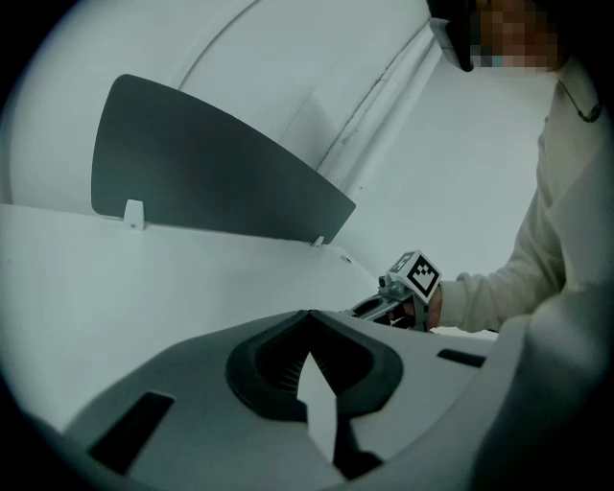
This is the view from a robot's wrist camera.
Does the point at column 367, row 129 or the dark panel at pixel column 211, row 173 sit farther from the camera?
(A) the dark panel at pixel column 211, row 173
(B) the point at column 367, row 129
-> B
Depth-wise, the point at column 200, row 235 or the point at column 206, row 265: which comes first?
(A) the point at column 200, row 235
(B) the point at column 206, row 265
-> B
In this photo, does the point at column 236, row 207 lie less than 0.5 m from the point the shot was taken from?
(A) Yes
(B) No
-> A
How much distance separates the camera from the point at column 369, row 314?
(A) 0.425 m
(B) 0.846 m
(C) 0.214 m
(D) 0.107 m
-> C
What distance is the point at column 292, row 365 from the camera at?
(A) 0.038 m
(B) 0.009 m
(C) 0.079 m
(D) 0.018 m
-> C
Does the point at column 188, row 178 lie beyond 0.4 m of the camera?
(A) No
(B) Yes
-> A
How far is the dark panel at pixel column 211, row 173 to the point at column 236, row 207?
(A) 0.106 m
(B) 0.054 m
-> A
